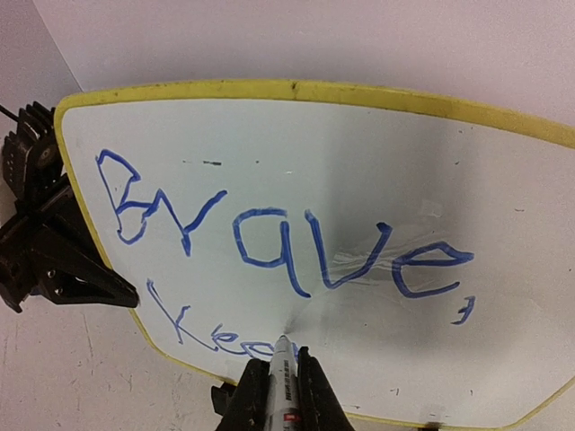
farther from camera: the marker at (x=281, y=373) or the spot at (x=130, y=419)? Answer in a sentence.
Of the marker at (x=281, y=373) and the spot at (x=130, y=419), the one farther from the camera is the spot at (x=130, y=419).
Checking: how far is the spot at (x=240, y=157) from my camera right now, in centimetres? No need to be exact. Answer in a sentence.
The camera is separated from the spot at (x=240, y=157) by 10 centimetres.
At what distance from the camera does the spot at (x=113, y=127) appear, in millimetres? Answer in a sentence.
Looking through the camera, the spot at (x=113, y=127) is about 113 millimetres away.
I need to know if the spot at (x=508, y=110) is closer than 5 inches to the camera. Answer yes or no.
yes
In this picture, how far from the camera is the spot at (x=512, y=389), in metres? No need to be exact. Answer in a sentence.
The spot at (x=512, y=389) lies at roughly 0.13 metres from the camera.
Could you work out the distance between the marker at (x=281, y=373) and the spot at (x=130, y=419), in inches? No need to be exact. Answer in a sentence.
A string stretched from the marker at (x=281, y=373) to the spot at (x=130, y=419) would measure 10 inches.
